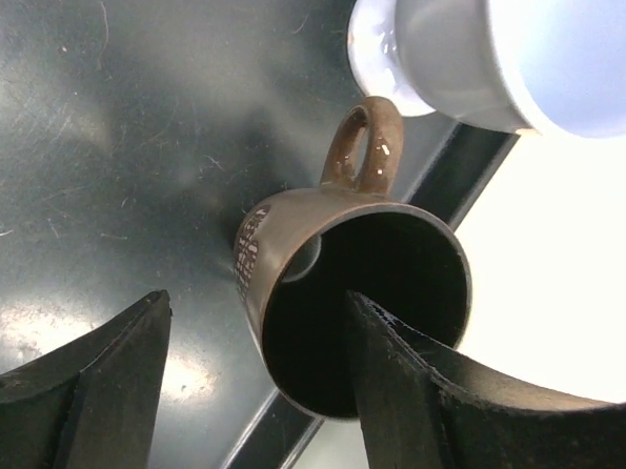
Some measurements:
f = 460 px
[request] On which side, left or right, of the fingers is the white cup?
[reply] right
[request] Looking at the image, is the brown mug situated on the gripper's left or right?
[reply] right
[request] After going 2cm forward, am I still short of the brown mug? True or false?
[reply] true
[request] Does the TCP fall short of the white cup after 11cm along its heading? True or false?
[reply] false
